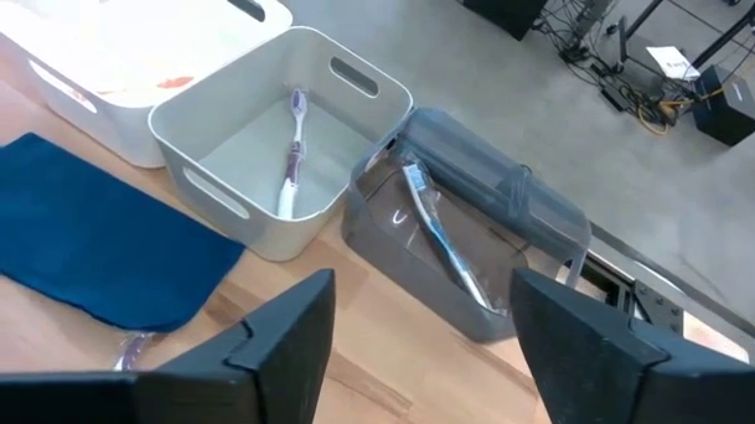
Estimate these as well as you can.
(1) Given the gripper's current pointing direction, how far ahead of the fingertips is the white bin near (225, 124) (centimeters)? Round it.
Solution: 28 centimeters.
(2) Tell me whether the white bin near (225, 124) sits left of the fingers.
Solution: Yes.
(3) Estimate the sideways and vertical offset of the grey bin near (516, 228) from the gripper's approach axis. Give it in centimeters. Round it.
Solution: 12 centimeters to the right, 10 centimeters down.
